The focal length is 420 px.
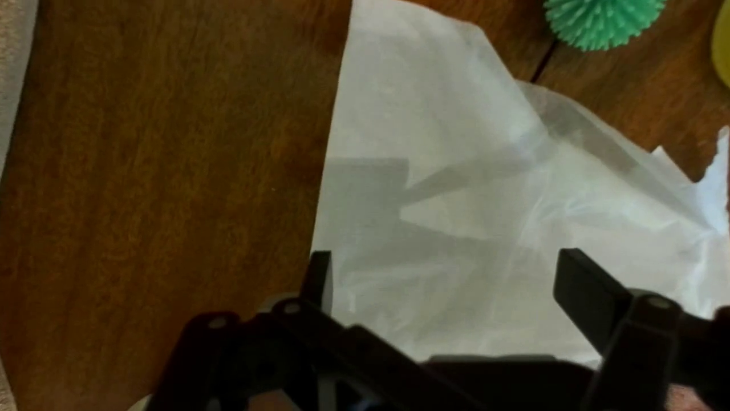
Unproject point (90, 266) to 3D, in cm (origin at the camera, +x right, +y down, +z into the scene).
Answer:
(-13.8, 2.9, 21.0)

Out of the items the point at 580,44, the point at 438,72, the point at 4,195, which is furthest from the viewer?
the point at 4,195

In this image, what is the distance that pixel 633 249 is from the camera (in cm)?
18.3

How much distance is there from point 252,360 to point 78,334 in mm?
171

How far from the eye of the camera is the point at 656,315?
4.29 inches

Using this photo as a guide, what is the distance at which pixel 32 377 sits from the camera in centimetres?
23.6

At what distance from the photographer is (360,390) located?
8.3cm

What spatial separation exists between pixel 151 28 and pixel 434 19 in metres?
0.113

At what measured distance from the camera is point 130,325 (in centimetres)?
22.4

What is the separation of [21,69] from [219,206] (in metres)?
0.095

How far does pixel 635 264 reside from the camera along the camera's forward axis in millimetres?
185

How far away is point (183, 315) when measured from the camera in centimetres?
22.2

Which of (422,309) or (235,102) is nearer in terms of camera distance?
(235,102)

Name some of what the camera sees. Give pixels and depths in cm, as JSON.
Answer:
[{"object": "sheet", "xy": [422, 102], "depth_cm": 17.9}]

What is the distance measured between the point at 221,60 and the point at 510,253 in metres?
0.155

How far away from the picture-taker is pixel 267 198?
19.7cm

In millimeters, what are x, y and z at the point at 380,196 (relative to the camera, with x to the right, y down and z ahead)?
(6, -6, 195)

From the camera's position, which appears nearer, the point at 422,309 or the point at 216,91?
the point at 216,91
